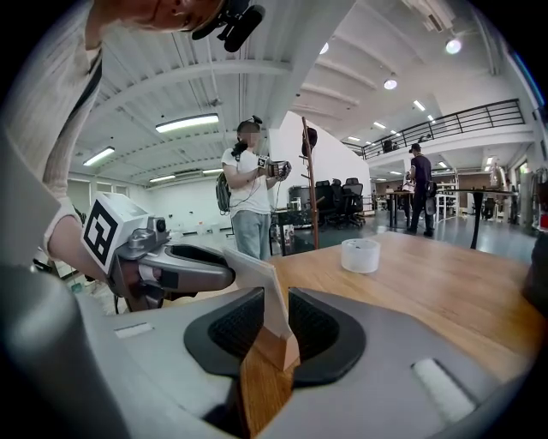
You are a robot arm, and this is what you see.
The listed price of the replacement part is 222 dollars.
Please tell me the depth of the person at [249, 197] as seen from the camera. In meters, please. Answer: 1.00
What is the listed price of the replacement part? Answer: The replacement part is listed at 222 dollars.
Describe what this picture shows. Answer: A gripper holds a thin, pale piece over a wooden table in a bright, open workspace, with a person leaning in close by and others standing further back.
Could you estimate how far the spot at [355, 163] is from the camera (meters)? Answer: 3.63
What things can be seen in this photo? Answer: There are several people, a wooden table, a roll of tape, office chairs, a backpack, ceiling lights, a railing and gripper devices.
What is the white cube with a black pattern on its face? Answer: A cube with a printed marker
